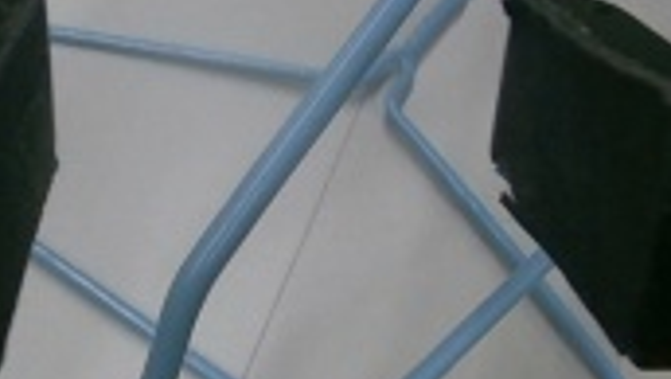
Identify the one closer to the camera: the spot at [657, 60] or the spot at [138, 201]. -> the spot at [657, 60]
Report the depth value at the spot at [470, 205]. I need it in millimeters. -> 257 millimeters
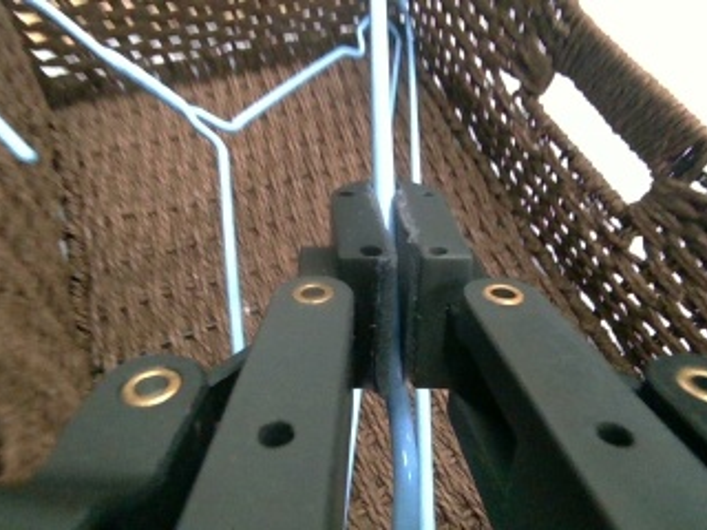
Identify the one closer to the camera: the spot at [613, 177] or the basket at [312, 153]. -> the spot at [613, 177]
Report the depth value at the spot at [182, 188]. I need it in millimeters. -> 269 millimeters
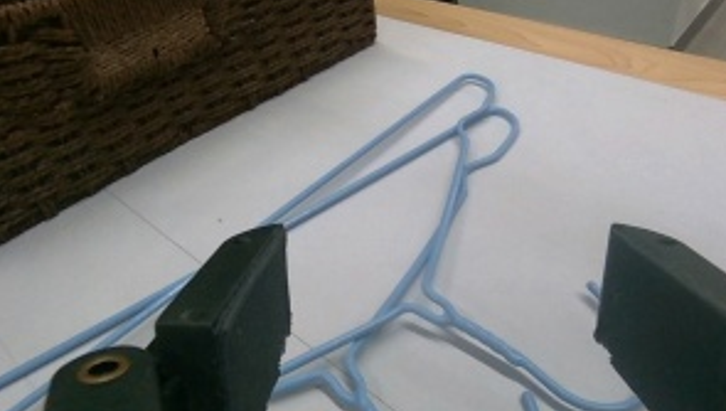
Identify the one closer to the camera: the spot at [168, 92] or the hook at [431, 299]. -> the hook at [431, 299]
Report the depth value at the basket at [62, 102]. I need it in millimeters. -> 318 millimeters
